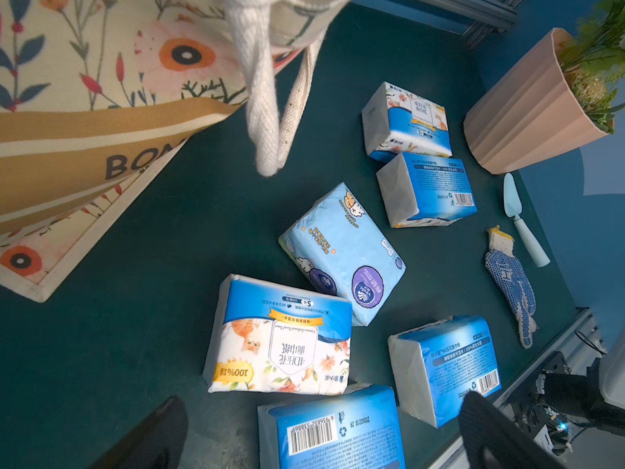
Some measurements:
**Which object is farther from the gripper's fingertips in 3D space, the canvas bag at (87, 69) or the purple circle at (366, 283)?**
The purple circle.

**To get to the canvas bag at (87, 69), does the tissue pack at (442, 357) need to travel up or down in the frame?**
Up.

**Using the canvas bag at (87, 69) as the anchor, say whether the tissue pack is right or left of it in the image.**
Right.

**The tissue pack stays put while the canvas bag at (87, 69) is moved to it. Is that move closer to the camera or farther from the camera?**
Farther.

